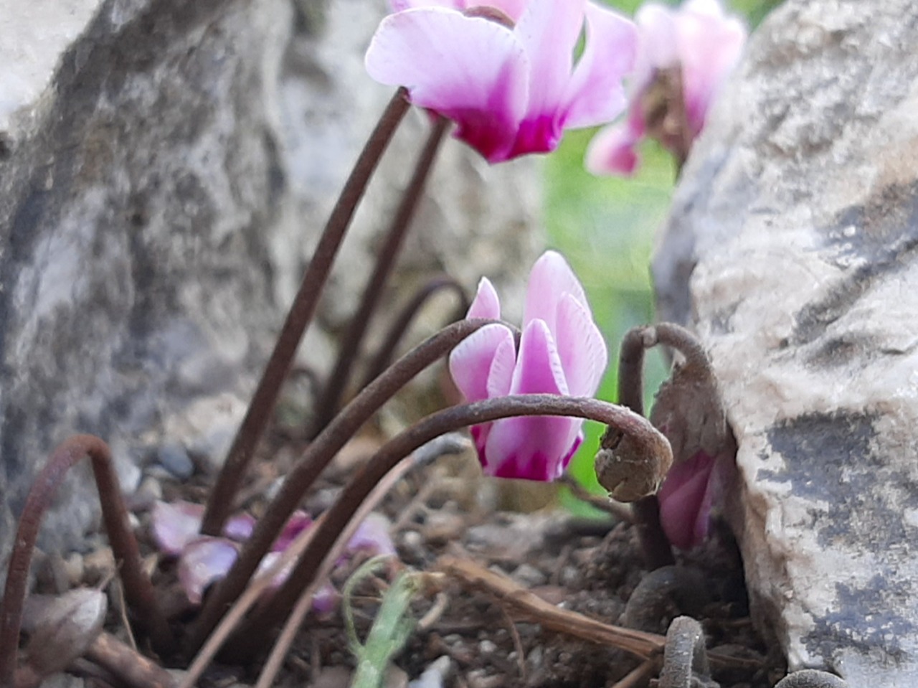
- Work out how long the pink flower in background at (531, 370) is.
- 20 mm.
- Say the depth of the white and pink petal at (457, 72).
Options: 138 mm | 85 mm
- 138 mm
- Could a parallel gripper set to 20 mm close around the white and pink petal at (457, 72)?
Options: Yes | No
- Yes
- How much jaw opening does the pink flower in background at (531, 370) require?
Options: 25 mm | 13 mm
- 13 mm
